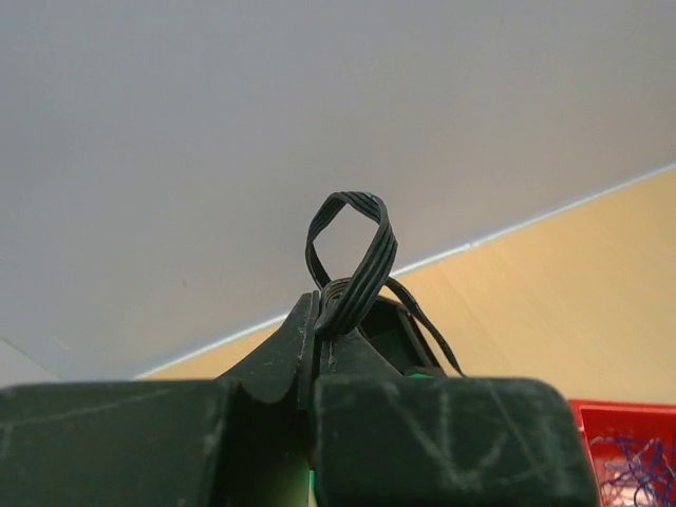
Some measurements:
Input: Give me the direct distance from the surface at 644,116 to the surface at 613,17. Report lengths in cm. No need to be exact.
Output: 20 centimeters.
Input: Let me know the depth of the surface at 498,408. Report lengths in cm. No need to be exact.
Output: 3 centimeters.
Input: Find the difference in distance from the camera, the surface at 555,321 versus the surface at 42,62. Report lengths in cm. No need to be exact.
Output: 22 centimeters.
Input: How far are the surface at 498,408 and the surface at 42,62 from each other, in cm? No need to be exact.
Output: 42 centimeters.
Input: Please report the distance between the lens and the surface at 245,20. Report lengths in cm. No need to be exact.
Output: 35 centimeters.
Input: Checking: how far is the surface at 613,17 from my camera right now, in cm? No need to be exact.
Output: 47 centimeters.
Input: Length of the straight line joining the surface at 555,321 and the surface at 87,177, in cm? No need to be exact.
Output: 57 centimeters.
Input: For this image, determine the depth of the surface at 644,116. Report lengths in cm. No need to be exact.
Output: 60 centimeters.
